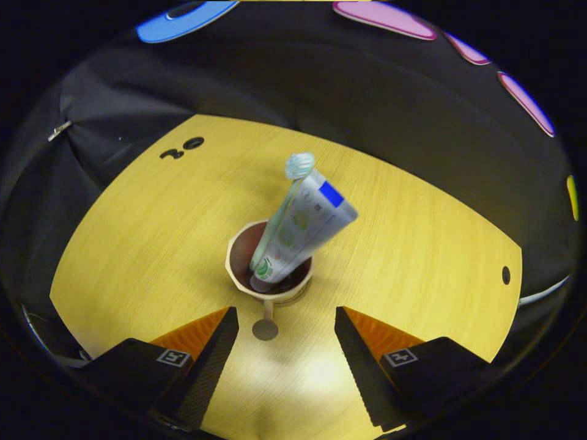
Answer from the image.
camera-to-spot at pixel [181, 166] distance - 374 mm
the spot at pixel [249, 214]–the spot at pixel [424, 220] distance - 326 mm
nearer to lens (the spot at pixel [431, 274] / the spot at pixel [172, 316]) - The spot at pixel [172, 316]
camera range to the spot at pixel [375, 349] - 74 mm
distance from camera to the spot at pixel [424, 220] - 320 mm
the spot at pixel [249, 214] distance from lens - 317 mm
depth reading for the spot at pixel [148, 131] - 444 mm
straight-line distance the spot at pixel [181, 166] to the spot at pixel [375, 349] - 472 mm
